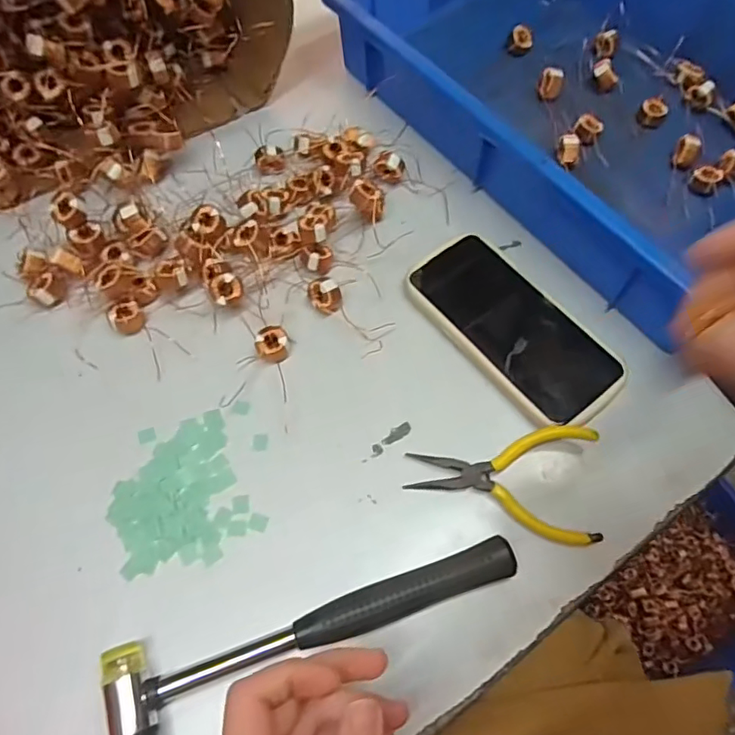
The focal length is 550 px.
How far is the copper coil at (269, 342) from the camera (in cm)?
39.8
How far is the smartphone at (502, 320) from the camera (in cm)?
40.5
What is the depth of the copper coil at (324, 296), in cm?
41.2
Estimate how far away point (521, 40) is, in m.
0.516
